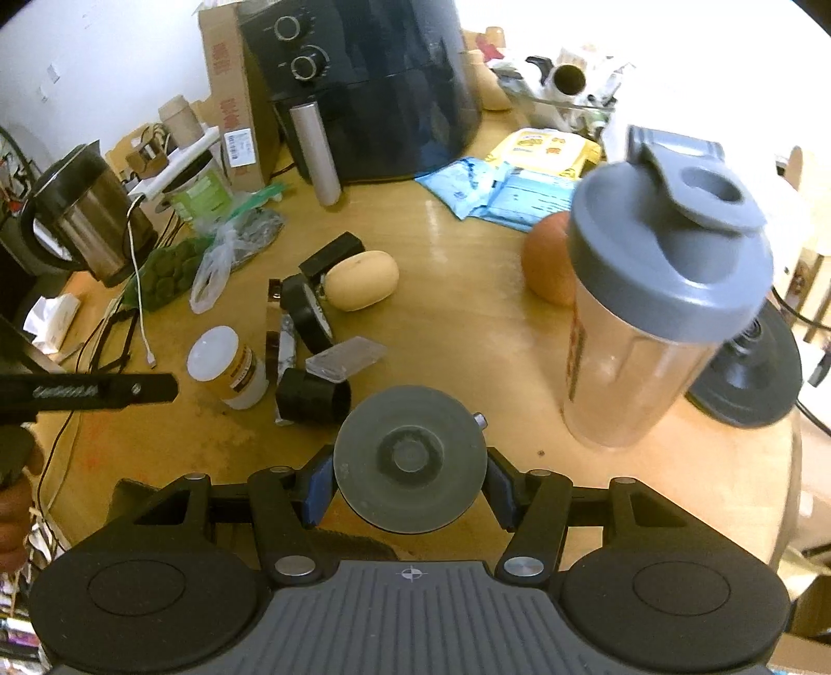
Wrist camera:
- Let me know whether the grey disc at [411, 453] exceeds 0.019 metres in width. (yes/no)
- yes
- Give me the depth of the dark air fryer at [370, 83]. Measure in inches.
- Around 14.1 inches.
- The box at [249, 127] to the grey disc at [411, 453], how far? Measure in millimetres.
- approx 554 millimetres
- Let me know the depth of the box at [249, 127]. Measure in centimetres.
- About 45.7 centimetres.
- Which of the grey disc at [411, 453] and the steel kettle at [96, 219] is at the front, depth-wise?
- Closer: the grey disc
